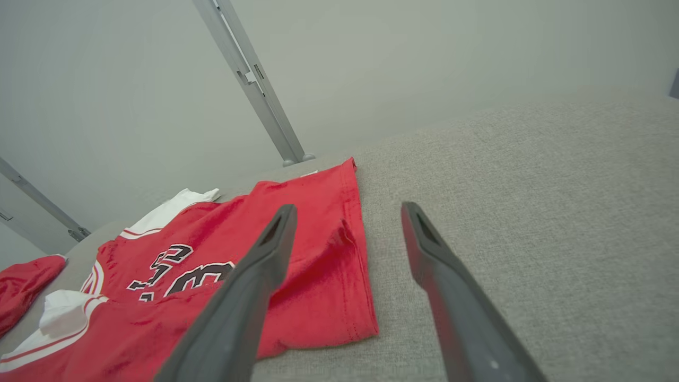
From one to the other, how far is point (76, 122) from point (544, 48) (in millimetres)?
1281

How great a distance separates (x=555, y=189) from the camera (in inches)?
8.72

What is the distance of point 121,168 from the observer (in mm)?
862

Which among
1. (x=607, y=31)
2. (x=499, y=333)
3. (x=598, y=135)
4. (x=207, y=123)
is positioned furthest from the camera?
(x=207, y=123)

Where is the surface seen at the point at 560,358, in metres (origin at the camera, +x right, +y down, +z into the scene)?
(0.120, 0.092, 0.137)

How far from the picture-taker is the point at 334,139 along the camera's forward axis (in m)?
0.737

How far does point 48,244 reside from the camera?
1.050m

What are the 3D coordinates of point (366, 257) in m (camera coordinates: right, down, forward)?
(0.022, 0.056, 0.216)

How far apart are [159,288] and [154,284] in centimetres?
1.1

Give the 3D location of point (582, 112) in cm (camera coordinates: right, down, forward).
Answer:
(28.7, -9.2, 30.1)

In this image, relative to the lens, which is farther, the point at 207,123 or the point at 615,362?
the point at 207,123

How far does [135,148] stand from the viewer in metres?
0.811

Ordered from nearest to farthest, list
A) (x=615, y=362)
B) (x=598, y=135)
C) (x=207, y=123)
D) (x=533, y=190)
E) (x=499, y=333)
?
1. (x=499, y=333)
2. (x=615, y=362)
3. (x=533, y=190)
4. (x=598, y=135)
5. (x=207, y=123)

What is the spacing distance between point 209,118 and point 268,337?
694mm

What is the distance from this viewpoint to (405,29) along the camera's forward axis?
0.561 metres

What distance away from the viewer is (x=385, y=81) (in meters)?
0.630

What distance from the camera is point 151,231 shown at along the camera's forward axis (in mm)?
402

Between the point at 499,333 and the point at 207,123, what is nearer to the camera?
the point at 499,333

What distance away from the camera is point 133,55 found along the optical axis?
0.640 m

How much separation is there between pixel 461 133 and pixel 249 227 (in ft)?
0.981

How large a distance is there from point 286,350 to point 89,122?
983 millimetres

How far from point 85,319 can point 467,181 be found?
1.396 ft

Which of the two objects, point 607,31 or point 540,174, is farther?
point 607,31
